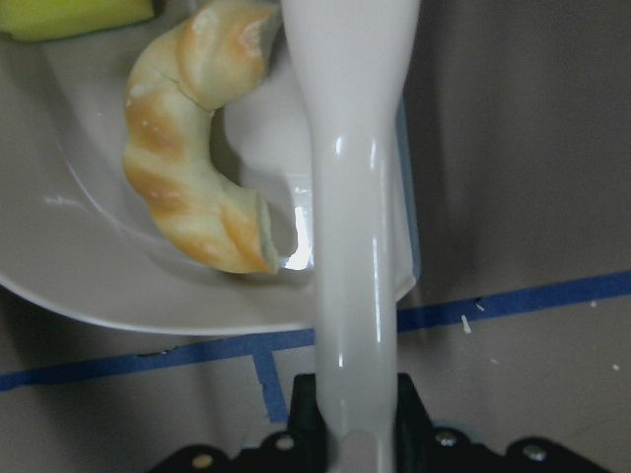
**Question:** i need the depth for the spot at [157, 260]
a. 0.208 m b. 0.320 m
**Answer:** a

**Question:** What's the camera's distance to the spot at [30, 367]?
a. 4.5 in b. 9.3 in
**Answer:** b

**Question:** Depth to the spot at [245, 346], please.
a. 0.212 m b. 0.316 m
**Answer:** a

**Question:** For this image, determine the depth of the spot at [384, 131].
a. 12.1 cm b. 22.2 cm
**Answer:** a

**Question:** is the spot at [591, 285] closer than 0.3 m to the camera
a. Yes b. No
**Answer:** a

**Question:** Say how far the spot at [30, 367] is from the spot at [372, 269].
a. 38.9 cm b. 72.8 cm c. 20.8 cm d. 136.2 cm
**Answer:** c

